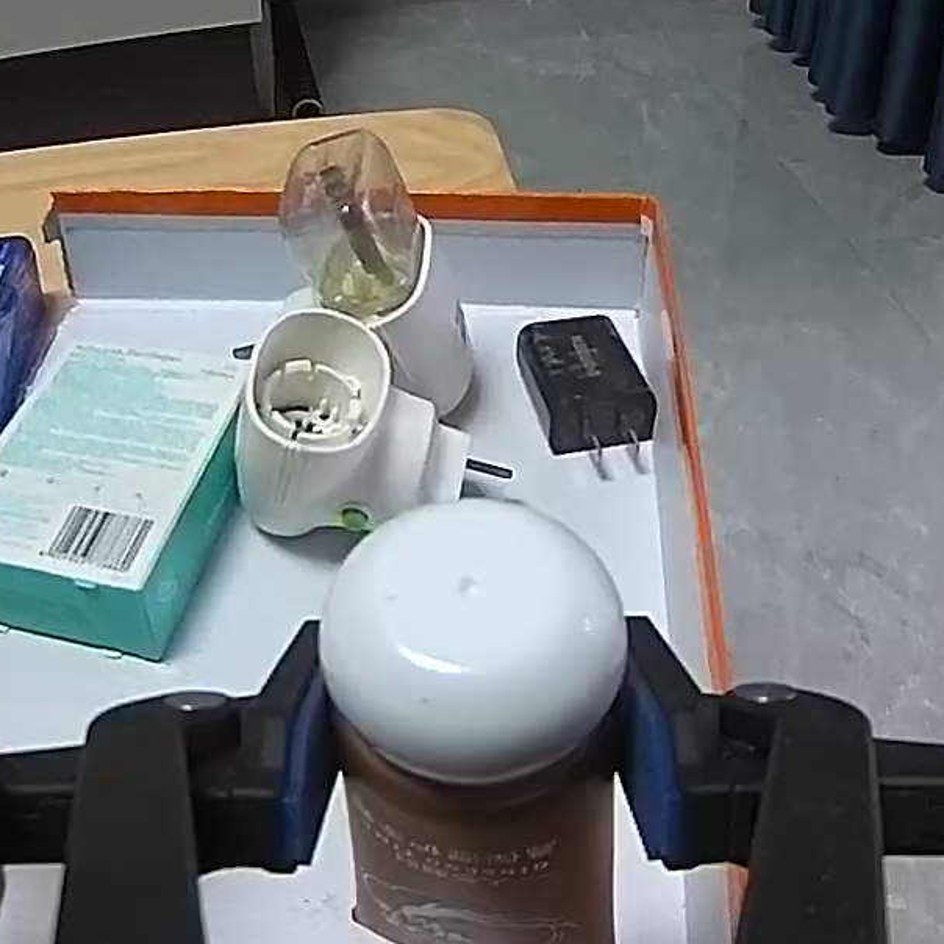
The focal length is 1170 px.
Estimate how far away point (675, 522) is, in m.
0.323
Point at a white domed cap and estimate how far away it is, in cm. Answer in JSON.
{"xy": [474, 633], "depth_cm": 10.4}
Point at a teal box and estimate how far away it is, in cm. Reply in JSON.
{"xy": [88, 493], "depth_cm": 31.9}
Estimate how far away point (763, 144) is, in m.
1.391
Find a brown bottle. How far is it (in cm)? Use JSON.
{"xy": [479, 868], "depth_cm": 11.7}
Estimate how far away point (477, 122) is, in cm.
57.6
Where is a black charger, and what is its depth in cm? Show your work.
Pixel: (588, 391)
Edge pixels: (536, 411), (641, 370)
Apparent size = sqrt((641 - 536)^2 + (411 - 370)^2) = 113 px
Physical size: about 3.7 cm
Depth = focal length * physical size / apparent size = 1170 * 3.7 / 113 = 38.3 cm
